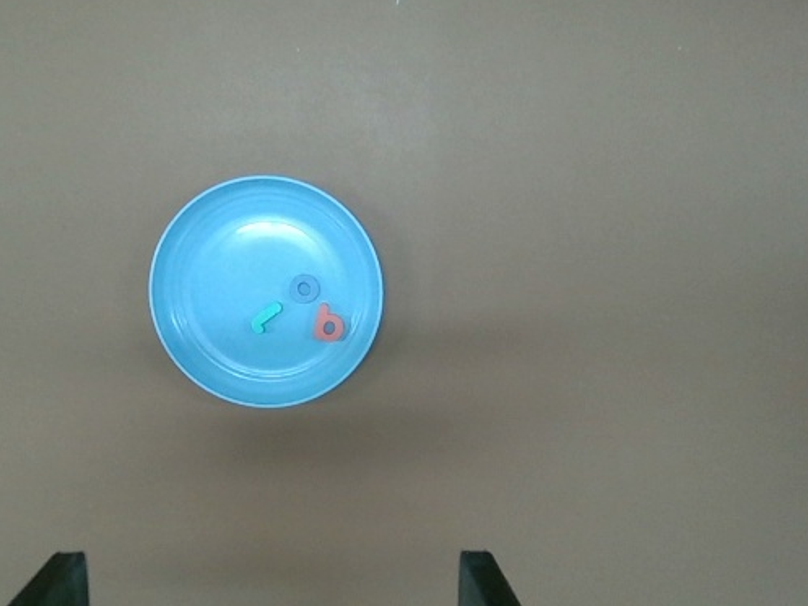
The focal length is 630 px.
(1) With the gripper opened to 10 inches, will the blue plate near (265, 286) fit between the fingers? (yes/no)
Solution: yes
